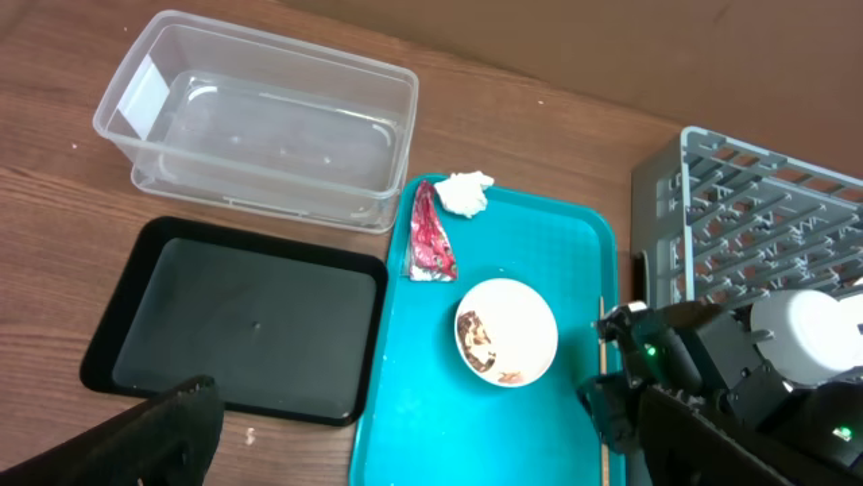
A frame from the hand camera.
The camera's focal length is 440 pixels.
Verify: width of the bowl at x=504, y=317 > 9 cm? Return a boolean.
true
